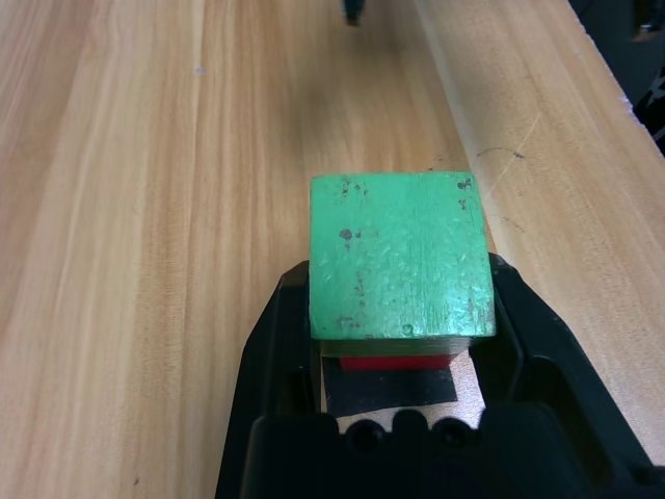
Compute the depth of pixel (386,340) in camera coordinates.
Depth: 96 millimeters.
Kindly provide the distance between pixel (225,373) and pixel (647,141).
Approximately 240 millimeters.
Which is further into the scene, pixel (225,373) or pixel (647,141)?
Pixel (647,141), by depth.
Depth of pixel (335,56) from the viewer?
Roughly 248 millimeters.
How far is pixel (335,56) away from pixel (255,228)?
About 122 millimeters.
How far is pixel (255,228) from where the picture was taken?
The camera is 204 millimeters from pixel (255,228).
